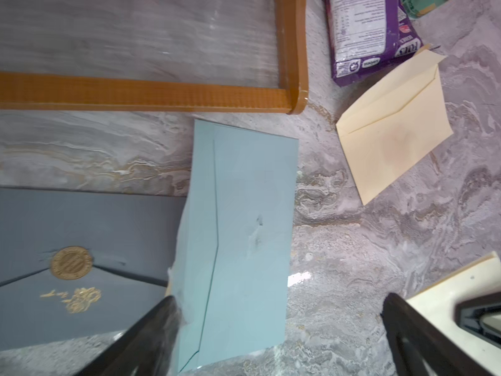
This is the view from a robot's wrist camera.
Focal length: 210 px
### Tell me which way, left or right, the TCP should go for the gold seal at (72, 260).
left

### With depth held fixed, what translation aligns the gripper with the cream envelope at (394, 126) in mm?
160 mm to the right; 22 mm up

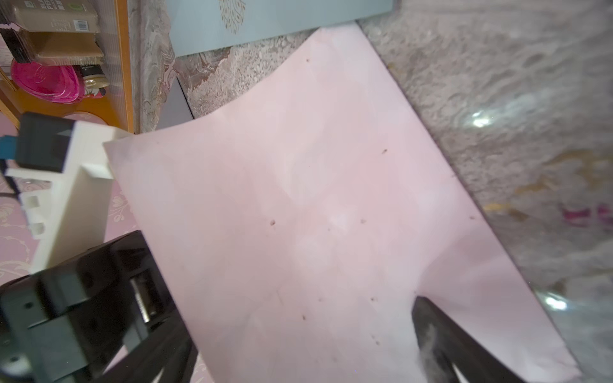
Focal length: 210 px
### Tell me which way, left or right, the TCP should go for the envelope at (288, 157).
left

